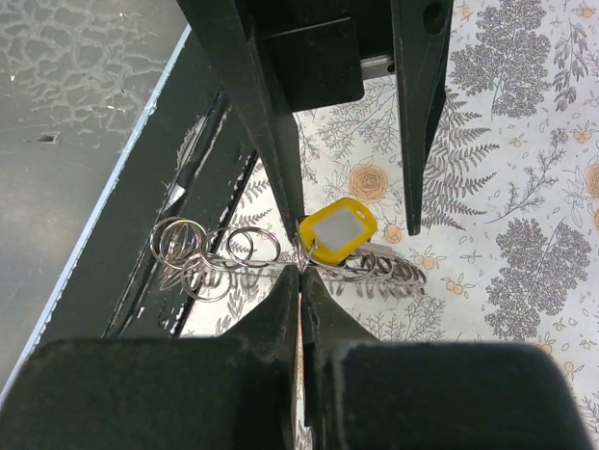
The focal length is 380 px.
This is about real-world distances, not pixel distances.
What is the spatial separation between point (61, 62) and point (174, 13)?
0.450 ft

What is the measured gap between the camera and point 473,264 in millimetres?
361

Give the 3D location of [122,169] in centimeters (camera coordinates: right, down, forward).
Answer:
(-18.3, -5.8, 39.1)

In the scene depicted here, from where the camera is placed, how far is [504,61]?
1.313 feet

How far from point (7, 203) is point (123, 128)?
14.2 cm

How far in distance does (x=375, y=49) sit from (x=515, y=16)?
346 mm

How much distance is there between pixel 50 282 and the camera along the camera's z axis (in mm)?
372

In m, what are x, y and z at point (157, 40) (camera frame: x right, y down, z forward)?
(-0.158, -0.204, 0.419)

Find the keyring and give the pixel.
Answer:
(205, 255)

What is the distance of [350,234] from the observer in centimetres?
15.5

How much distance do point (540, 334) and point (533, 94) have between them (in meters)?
0.245

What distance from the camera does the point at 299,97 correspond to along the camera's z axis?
19.1 cm

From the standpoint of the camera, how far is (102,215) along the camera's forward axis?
0.382m

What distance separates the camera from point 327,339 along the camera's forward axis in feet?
0.253

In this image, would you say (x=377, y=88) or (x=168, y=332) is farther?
(x=377, y=88)

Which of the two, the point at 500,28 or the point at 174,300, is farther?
the point at 500,28

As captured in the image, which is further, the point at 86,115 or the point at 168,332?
the point at 86,115

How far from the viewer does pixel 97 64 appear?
416mm
